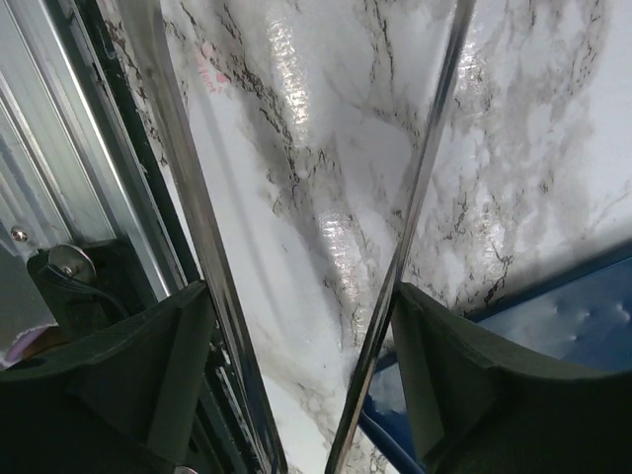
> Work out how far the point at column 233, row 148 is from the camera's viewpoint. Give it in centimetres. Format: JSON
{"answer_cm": 18.2}
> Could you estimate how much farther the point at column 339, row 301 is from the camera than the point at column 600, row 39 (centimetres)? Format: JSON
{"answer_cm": 6.9}
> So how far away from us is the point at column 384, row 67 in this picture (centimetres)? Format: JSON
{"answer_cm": 15.5}
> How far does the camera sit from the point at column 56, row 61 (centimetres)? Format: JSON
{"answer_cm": 17.9}
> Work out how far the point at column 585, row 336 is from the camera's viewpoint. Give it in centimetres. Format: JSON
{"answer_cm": 18.4}
